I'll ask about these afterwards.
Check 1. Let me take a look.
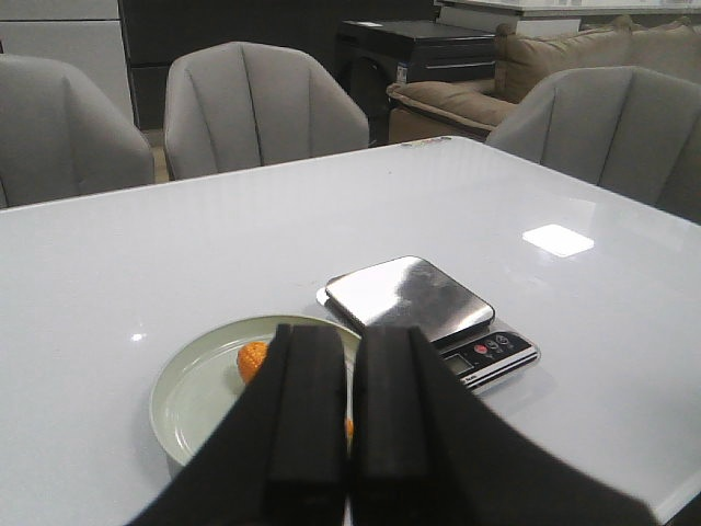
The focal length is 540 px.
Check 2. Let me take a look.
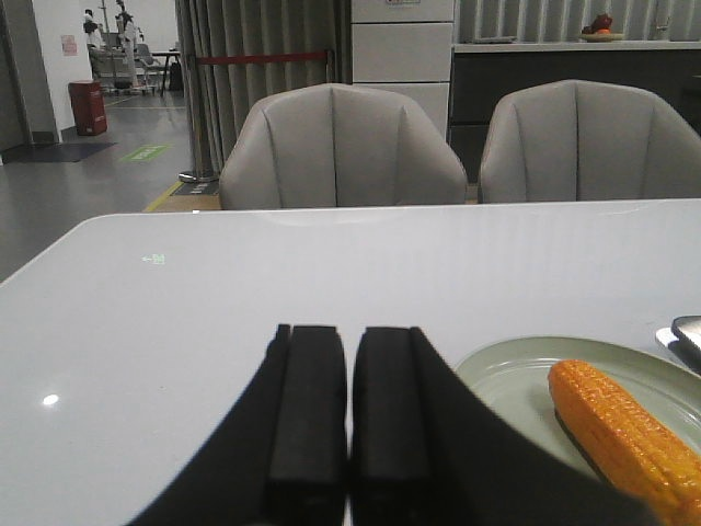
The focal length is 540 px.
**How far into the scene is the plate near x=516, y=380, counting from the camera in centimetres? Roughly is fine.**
That's 42 cm.

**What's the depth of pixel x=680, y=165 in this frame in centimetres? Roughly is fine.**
Roughly 110 cm from the viewpoint.

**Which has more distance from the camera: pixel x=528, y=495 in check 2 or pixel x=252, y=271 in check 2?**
It's pixel x=252, y=271 in check 2.

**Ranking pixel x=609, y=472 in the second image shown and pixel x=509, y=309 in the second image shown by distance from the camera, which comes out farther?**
Probably pixel x=509, y=309 in the second image shown.

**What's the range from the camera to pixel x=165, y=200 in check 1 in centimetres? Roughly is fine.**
Roughly 85 cm.

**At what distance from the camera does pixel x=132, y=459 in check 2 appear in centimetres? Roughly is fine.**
Depth: 36 cm.

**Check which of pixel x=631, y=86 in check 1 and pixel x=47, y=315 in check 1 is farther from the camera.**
The farther one is pixel x=631, y=86 in check 1.

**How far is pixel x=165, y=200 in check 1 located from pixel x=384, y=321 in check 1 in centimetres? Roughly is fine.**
~49 cm

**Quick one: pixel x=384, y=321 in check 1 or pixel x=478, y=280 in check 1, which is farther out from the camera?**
Pixel x=478, y=280 in check 1, it's more distant.

